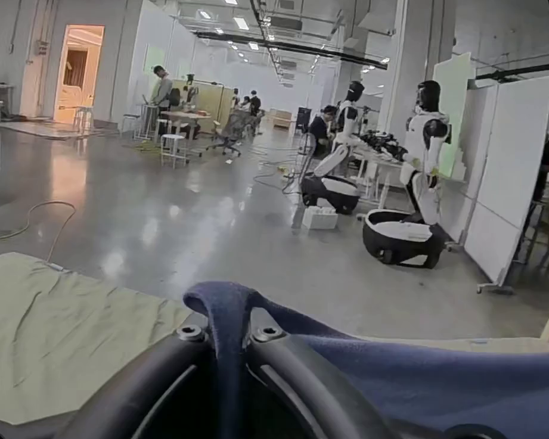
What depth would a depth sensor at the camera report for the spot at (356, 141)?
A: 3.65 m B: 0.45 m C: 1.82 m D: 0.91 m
A
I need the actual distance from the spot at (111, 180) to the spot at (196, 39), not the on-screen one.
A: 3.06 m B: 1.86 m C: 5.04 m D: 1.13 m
C
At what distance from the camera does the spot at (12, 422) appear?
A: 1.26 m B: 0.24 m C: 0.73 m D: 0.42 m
D
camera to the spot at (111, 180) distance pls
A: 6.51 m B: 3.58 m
B
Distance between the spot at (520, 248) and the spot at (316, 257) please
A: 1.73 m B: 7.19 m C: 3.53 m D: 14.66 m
A
